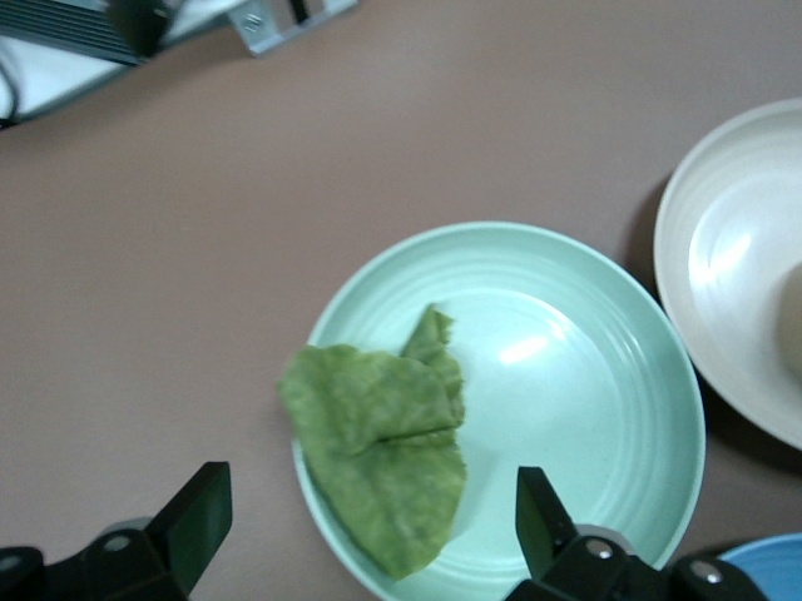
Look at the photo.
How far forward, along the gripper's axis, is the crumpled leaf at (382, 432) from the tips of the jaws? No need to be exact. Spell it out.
three inches
